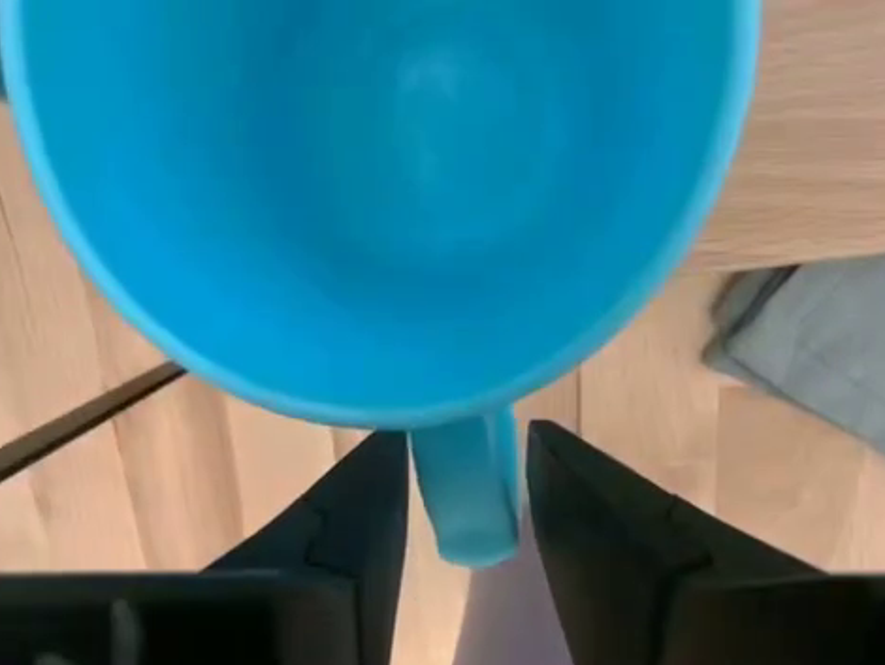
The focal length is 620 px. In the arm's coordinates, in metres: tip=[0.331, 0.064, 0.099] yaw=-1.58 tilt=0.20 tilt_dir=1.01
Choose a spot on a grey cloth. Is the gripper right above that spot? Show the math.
Grey cloth: pixel (882, 338)
Where the gripper would land: (479, 445)
Error right in the image: about 0.117 m
Error up in the image: about -0.001 m
Image right, in the arm's axes = (cos(yaw), sin(yaw)) = (cos(-1.58), sin(-1.58)) = (-0.009, -1.000)
Image up, in the arm's axes = (-sin(yaw), cos(yaw)) = (1.000, -0.009)
Move = error right * image right + error up * image up = 0.117 * (-0.009, -1.000) + (-0.001) * (1.000, -0.009) = (-0.002, -0.117) m
Target = tip + move = (0.331, 0.064) + (-0.002, -0.117) = (0.329, -0.053) m
Distance to move = sqrt((-0.002)^2 + (-0.117)^2) = 0.117 m
Lined up (within 0.02 m)? 0.117 >= 0.02, so no
